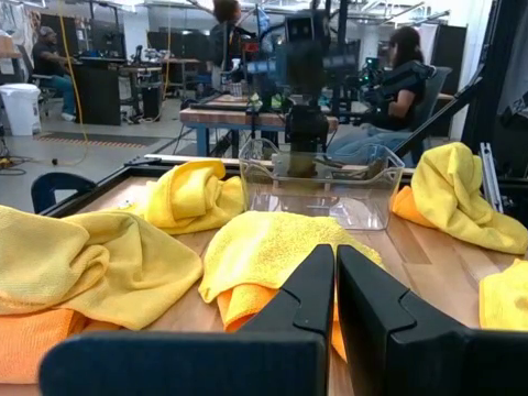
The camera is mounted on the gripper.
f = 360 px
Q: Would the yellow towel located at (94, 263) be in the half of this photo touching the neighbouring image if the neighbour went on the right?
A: no
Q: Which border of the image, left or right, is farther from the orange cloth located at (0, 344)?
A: right
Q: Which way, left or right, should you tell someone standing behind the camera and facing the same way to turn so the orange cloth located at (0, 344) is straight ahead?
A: left
